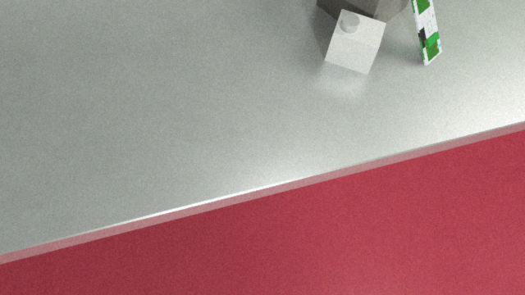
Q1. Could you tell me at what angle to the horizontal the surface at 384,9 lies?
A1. 90 deg

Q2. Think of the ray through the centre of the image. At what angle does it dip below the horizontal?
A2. 56 deg

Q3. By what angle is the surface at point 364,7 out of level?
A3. 90 deg

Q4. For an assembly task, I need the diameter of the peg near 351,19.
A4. 3 centimetres

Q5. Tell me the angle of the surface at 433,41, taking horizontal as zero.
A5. 56 deg

